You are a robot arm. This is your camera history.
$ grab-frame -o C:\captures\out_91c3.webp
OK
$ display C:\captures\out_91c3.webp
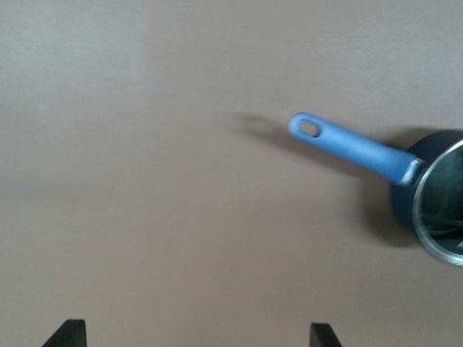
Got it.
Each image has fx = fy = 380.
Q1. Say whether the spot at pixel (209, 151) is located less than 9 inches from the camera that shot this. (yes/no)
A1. no

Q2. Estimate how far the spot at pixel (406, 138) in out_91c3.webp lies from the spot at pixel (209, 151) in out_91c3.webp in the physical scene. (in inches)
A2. 10.6

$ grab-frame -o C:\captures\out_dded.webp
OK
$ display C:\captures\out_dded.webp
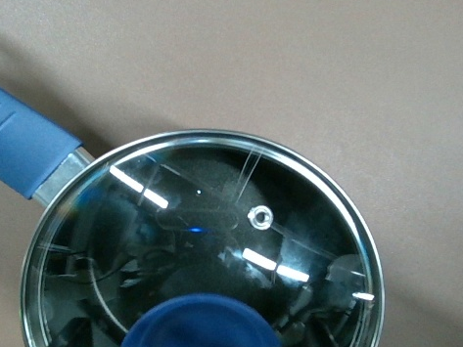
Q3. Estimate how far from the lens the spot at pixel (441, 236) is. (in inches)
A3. 10.7

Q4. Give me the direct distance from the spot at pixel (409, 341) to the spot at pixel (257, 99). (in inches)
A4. 8.3

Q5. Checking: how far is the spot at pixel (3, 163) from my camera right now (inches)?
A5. 6.4

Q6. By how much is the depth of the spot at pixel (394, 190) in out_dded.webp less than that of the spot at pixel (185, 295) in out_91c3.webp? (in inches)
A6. 11.9

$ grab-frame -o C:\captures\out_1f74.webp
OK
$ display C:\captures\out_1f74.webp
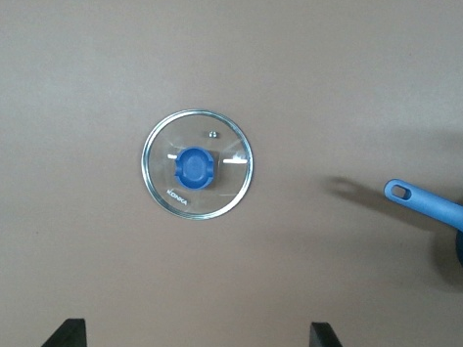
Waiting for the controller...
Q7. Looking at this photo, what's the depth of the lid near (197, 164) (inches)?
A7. 21.3

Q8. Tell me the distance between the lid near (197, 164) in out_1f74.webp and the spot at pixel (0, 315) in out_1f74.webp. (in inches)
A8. 17.1

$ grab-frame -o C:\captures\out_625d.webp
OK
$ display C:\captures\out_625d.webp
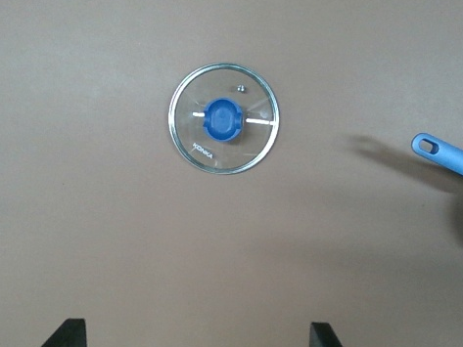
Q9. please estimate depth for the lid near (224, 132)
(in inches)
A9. 21.7

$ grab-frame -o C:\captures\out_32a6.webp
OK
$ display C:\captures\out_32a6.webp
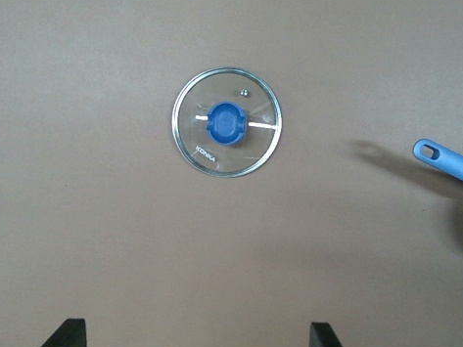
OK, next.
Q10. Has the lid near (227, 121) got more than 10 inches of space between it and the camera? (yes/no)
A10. yes

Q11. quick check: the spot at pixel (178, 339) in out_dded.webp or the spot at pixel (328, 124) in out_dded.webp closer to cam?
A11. spot at pixel (178, 339) in out_dded.webp

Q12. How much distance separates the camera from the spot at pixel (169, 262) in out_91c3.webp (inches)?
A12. 22.0

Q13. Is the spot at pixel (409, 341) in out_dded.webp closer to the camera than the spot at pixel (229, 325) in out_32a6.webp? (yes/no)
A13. yes

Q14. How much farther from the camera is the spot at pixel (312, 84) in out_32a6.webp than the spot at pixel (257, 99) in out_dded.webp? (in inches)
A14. 13.9

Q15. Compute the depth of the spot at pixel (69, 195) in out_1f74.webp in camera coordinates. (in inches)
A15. 23.6

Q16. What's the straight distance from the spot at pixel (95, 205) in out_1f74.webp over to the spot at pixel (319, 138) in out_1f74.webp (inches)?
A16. 14.6

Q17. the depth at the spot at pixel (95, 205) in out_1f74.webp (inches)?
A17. 23.7

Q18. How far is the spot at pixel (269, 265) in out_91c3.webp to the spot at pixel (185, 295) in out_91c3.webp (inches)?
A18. 5.4

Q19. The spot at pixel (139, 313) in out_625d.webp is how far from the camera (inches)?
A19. 25.5

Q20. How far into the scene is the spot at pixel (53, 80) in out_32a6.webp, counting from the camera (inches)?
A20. 23.9

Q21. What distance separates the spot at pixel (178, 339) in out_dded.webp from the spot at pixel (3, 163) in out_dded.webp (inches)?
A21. 4.3

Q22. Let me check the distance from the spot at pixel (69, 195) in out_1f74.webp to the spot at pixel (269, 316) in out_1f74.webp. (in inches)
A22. 15.1

